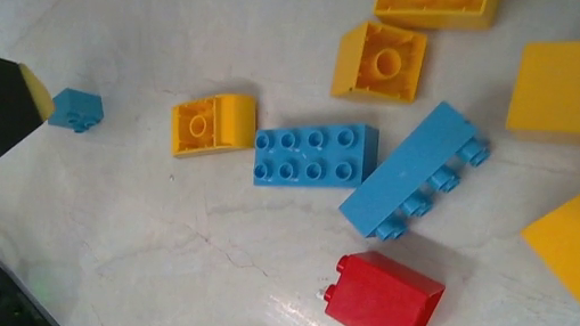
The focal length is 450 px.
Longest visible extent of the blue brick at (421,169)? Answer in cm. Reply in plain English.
Around 6.3 cm long.
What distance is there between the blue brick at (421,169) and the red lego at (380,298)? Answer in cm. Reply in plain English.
Best guess: 5.8 cm.
